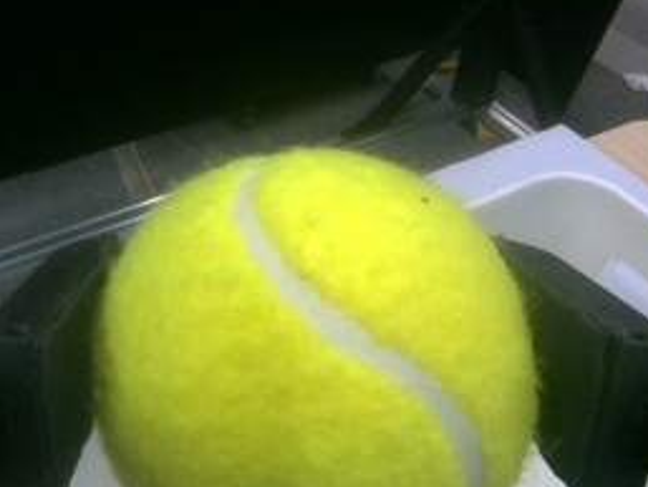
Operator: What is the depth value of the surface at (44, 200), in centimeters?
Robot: ~119.6 centimeters
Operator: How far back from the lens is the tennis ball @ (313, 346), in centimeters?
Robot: ~6.2 centimeters
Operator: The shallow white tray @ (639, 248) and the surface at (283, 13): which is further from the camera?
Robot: the surface at (283, 13)
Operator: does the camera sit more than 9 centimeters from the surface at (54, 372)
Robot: no
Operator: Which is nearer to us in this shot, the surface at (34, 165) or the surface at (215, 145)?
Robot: the surface at (34, 165)
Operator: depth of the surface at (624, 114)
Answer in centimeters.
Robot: ~158.2 centimeters
